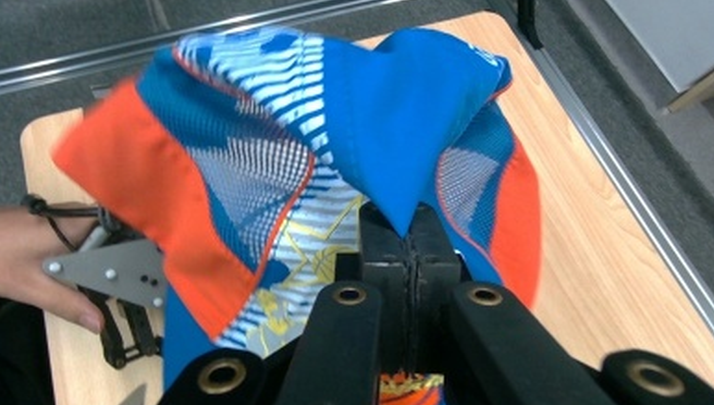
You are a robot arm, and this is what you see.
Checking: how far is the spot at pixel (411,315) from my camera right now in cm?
Around 8.1 cm
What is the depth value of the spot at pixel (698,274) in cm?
Around 106.5 cm
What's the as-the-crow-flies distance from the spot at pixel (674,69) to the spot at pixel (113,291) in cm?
Around 156.6 cm
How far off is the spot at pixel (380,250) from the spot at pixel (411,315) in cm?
Around 1.5 cm
